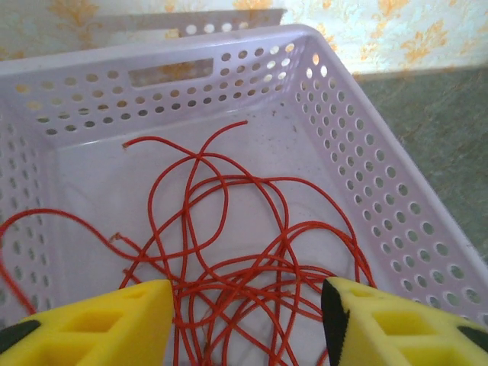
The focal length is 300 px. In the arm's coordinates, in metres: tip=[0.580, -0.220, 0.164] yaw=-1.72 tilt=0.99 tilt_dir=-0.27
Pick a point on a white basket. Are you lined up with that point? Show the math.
White basket: at (314, 129)
Where the gripper would land, going straight down: (213, 328)
Error right in the image ~ 0.086 m
Error up in the image ~ 0.168 m
Image right, in the arm's axes = (cos(yaw), sin(yaw)) = (cos(-1.72), sin(-1.72)) = (-0.149, -0.989)
Image up, in the arm's axes = (-sin(yaw), cos(yaw)) = (0.989, -0.149)
Move = error right * image right + error up * image up = 0.086 * (-0.149, -0.989) + 0.168 * (0.989, -0.149) = (0.153, -0.110) m
New position = tip + move = (0.580, -0.220) + (0.153, -0.110) = (0.733, -0.330) m
Length of the move = sqrt(0.153**2 + (-0.110)**2) = 0.188 m
Lined up (within 0.02 m)? 0.188 >= 0.02, so no
